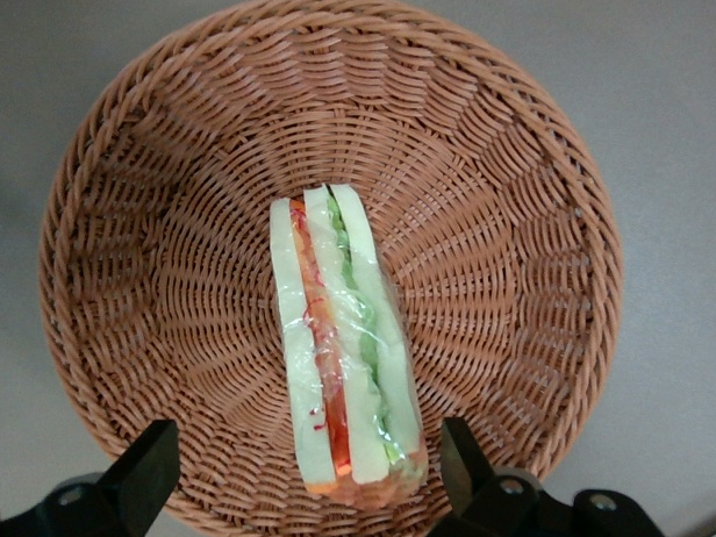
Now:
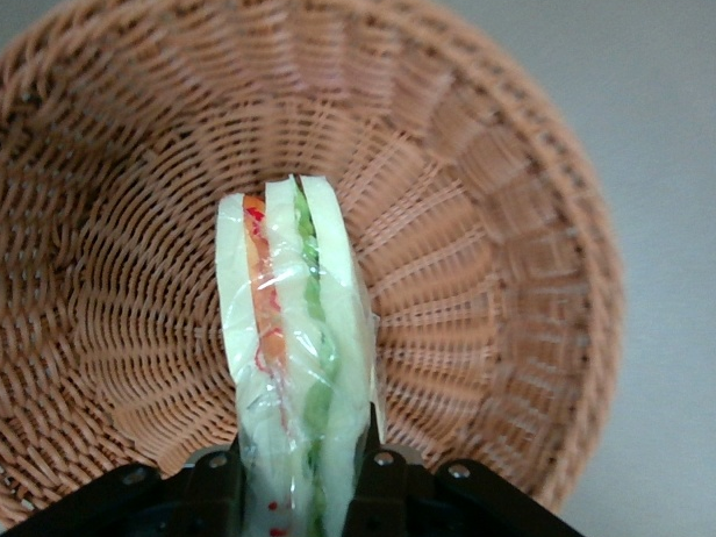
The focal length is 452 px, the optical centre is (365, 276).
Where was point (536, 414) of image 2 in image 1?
[549, 370]
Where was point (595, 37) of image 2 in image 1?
[599, 46]
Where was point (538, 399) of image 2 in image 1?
[551, 357]
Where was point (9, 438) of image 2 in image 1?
[112, 389]
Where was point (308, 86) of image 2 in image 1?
[354, 95]
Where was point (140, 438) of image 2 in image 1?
[210, 395]
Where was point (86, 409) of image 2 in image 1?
[166, 370]
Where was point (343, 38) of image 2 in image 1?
[385, 57]
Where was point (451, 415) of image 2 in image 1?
[475, 374]
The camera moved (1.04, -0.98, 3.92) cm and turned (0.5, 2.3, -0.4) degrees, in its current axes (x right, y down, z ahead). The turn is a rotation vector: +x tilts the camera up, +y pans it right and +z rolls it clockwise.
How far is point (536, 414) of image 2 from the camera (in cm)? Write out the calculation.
In image 1: (549, 370)
Lens distortion: small
With the camera's turn undone = (549, 370) rotated by (-0.5, -2.3, 0.4) degrees = (528, 374)
Disparity in y = 374 - 414 = -40 px
Pixels from centre = 374 - 276 = 98 px
Depth = (focal length * move down - pixels from centre * move ahead) / disparity = (452 * (-0.98) - 98 * 3.92) / (-40) = (-442.96 - 384.16) / (-40) = -827.12 / (-40) = 20.7 cm
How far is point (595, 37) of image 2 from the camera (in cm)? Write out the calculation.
In image 1: (599, 46)
Lens distortion: small
With the camera's turn undone = (599, 46) rotated by (-0.5, -2.3, 0.4) degrees = (577, 57)
Disparity in y = 57 - 37 = 20 px
Pixels from centre = 57 - 276 = -219 px
Depth = (focal length * move down - pixels from centre * move ahead) / disparity = (452 * (-0.98) - (-219) * 3.92) / 20 = (-442.96 - (-858.48)) / 20 = 415.52 / 20 = 20.8 cm
